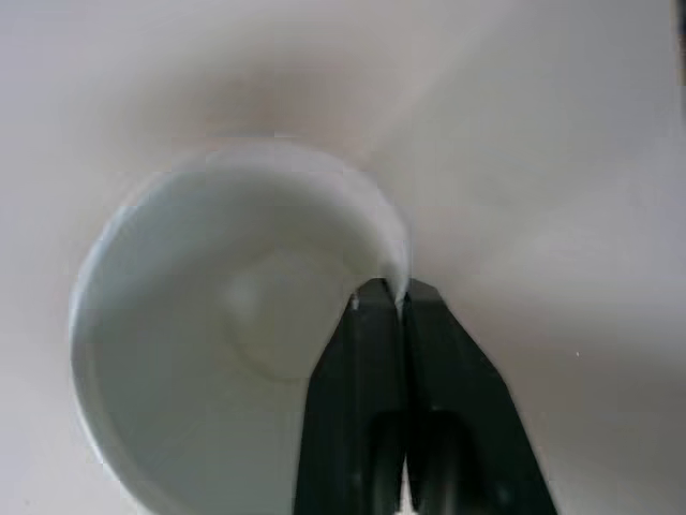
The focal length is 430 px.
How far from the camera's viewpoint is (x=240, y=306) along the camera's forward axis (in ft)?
0.45

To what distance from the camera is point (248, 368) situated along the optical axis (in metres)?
0.13

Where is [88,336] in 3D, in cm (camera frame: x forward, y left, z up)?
(8.5, 5.2, -1.6)

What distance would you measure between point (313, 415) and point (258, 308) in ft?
0.26

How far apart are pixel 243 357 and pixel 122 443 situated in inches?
2.14

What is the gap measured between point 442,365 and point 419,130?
0.13m

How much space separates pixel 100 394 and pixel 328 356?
0.05 m

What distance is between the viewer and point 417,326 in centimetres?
7.0

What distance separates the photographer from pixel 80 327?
85 mm

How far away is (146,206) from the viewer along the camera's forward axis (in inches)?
3.30

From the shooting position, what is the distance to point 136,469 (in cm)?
8.1

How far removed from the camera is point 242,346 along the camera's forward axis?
13.6 cm

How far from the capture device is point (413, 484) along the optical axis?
0.07m

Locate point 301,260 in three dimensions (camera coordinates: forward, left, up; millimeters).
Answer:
(136, 13, 0)

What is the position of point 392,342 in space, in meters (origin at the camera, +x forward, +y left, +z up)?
(0.069, -0.008, -0.014)

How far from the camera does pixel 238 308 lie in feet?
0.45
